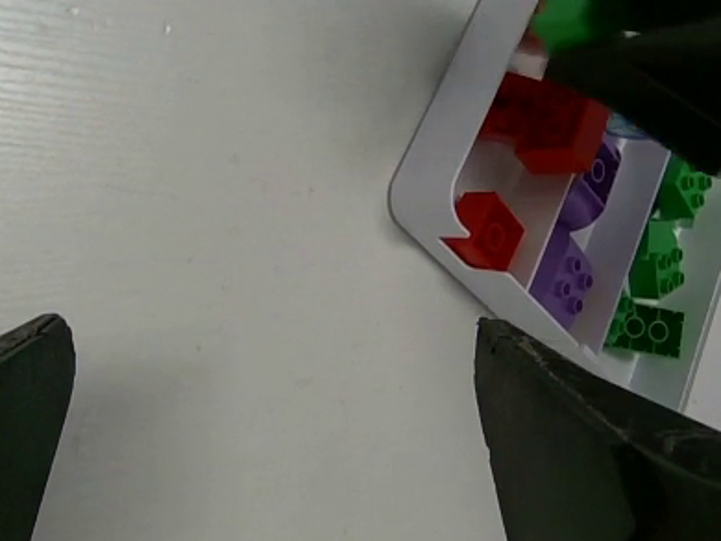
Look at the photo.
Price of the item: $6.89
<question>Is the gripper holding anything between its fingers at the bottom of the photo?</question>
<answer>No, nothing visible</answer>
<question>Who is nearer to the camera, the tray near (450, 126) or pixel (599, 41)?</question>
<answer>pixel (599, 41)</answer>
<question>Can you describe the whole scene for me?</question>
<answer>A pale tray divided into compartments sits on a plain, light surface, with toy bricks sorted by colour into red, purple and green. Two dark gripper fingers show at the bottom corners, and a blurry dark object with something green beside it is at the top right.</answer>
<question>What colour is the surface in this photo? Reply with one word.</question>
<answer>White</answer>
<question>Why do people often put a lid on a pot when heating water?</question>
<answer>A lid traps heat and steam, so the water boils faster.</answer>
<question>What is the distance between the tray near (450, 126) and the red bricks near (544, 135), measured point to point? I need it in cm.</question>
<answer>5.1</answer>
<question>Compute the depth of pixel (439, 237) in camera coordinates. I need it in cm.</question>
<answer>33.9</answer>
<question>camera-to-red bricks near (544, 135) minus camera-to-pixel (202, 388)? I need it in cm.</question>
<answer>7.5</answer>
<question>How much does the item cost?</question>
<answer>The item costs $6.89.</answer>
